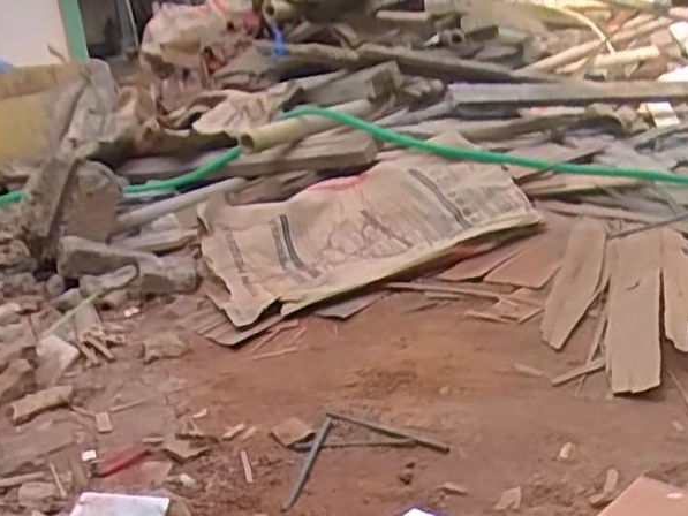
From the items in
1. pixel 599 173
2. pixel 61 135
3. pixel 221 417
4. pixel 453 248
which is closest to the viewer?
pixel 221 417

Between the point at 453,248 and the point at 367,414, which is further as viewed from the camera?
the point at 453,248

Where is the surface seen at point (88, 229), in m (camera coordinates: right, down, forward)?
(-0.592, -0.065, 1.806)

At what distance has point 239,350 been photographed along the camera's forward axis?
1297mm

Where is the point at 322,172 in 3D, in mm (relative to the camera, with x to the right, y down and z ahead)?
(-51, -198, 1805)

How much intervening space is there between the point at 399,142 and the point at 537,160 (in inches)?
12.68

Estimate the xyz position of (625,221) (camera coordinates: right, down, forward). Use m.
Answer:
(0.544, -0.070, 1.514)

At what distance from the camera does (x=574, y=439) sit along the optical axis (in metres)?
0.90

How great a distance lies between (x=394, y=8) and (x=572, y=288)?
1.74 m

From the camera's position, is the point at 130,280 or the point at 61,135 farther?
the point at 61,135

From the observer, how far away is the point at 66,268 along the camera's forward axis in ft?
5.32

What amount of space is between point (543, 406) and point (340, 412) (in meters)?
0.26

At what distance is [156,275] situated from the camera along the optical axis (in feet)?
5.15

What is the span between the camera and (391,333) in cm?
121.4

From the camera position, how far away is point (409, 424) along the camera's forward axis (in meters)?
1.00

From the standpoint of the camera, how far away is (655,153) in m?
1.91

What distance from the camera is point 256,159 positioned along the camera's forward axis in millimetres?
1931

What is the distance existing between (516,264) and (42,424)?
82.3 centimetres

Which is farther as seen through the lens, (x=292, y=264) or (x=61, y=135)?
(x=61, y=135)

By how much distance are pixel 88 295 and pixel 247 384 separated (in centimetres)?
55.1

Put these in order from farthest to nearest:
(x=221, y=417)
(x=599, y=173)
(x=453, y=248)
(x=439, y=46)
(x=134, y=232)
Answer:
1. (x=439, y=46)
2. (x=134, y=232)
3. (x=599, y=173)
4. (x=453, y=248)
5. (x=221, y=417)

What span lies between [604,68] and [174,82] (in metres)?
1.51

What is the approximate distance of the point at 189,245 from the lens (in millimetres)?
1800
